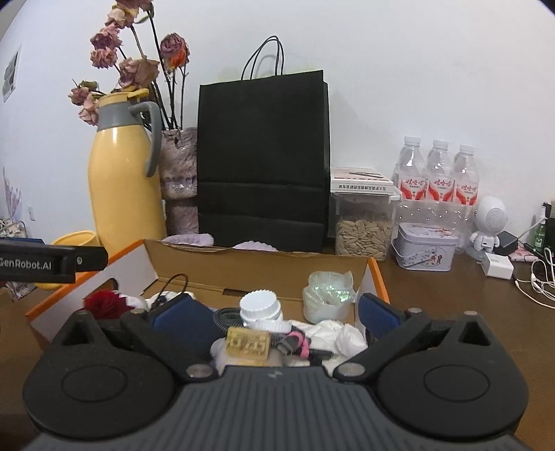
Is it pixel <267, 428> or pixel <149, 188> that's farther from the camera?
A: pixel <267, 428>
B: pixel <149, 188>
=> B: pixel <149, 188>
Pixel <484, 194> or pixel <261, 328>: which one is nearer the camera?
A: pixel <484, 194>
B: pixel <261, 328>
=> B: pixel <261, 328>
Is pixel <195, 208> less than 100 cm from the camera?
A: No
B: Yes
=> B: Yes
distance camera pixel <221, 174>
A: 361 cm
B: 184 cm
C: 94 cm
D: 48 cm
=> D: 48 cm
Estimate the true distance between pixel <76, 131> and pixel <484, 194>.
A: 128 cm
B: 205 cm
C: 49 cm
D: 79 cm
=> A: 128 cm
What's the 3D distance pixel <261, 328> to pixel <221, 174>?
A: 127 cm
B: 240 cm
C: 67 cm
D: 36 cm
=> D: 36 cm
